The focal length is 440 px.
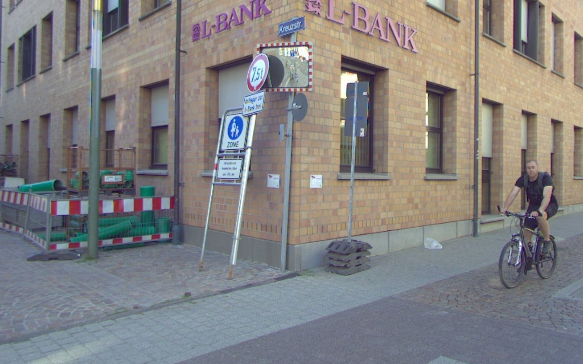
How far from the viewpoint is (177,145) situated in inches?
368

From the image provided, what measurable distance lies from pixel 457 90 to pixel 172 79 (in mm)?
6925

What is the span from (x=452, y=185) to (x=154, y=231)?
23.2 ft

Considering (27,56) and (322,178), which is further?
(27,56)

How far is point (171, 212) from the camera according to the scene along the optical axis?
9301 mm

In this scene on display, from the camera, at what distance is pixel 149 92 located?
1103 cm

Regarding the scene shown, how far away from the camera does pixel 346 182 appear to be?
25.8 feet

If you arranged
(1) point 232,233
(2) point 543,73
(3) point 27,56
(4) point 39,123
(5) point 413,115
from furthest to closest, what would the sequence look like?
(3) point 27,56 > (4) point 39,123 > (2) point 543,73 > (5) point 413,115 > (1) point 232,233

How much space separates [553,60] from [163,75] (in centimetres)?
1532

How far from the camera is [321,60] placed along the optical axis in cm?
695

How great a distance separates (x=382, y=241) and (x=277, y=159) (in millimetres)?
2966

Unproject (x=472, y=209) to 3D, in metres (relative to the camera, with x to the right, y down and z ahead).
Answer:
(4.60, 0.67, 11.31)

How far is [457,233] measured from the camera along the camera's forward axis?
11026 mm

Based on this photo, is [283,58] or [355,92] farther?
[355,92]

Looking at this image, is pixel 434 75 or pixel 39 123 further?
pixel 39 123

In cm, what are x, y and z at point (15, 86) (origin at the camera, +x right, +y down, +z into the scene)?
(-1275, -423, 1980)

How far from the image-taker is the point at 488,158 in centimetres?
1326

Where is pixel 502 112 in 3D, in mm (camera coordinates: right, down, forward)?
(6245, -1985, 13051)

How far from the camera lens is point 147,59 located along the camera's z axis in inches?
412

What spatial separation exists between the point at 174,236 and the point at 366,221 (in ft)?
13.1

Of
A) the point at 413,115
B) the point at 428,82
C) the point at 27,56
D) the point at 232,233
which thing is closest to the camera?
the point at 232,233

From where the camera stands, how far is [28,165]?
1812 cm

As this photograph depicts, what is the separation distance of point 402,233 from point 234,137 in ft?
14.3
